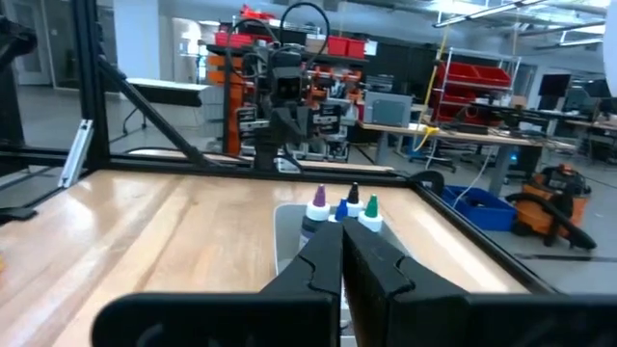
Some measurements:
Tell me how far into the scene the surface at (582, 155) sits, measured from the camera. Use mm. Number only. 4387
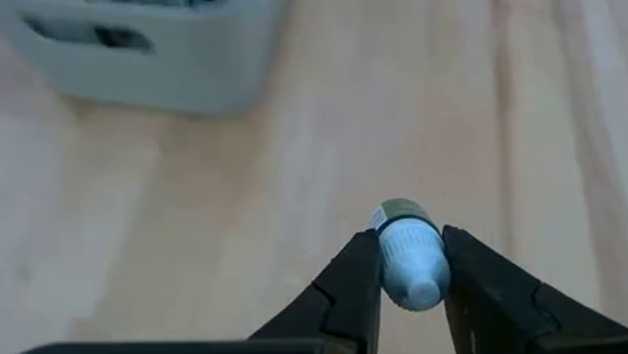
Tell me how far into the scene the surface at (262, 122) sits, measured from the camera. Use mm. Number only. 263
